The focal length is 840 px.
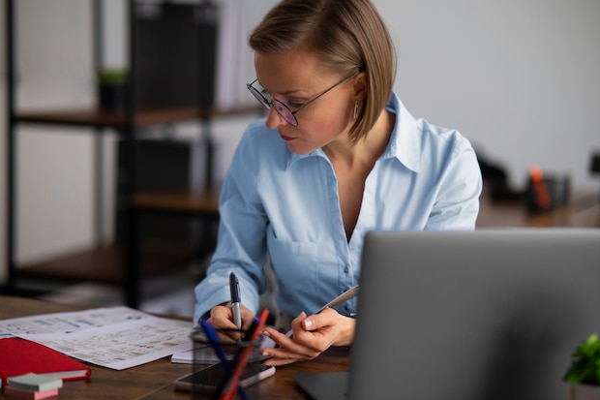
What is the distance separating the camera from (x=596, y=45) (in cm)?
470

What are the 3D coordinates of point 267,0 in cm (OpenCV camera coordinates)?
(-18, -108, 458)

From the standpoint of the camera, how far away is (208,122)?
418 cm

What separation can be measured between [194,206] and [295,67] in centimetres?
193

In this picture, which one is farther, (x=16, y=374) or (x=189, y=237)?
(x=189, y=237)

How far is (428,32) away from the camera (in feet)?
16.3

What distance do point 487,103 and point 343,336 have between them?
12.3 feet

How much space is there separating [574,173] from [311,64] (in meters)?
3.62

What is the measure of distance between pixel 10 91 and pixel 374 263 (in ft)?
9.81

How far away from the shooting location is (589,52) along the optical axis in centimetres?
472

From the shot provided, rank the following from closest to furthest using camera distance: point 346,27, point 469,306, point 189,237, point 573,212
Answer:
point 469,306
point 346,27
point 573,212
point 189,237

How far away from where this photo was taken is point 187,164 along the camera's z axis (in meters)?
3.98

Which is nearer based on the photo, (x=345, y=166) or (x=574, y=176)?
(x=345, y=166)

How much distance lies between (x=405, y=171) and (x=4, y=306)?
877mm

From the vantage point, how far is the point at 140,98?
4.07 metres

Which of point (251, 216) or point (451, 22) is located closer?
point (251, 216)

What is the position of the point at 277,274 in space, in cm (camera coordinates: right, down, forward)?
(-5, 16, 180)

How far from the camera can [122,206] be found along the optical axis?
4.12 m

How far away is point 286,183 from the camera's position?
1.76 m

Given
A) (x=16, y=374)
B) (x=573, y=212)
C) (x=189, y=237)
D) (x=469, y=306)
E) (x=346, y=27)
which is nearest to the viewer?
(x=469, y=306)

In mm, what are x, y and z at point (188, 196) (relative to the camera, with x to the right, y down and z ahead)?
(-489, -17, 3688)

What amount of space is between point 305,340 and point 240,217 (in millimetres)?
495

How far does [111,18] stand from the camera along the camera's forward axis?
15.7ft
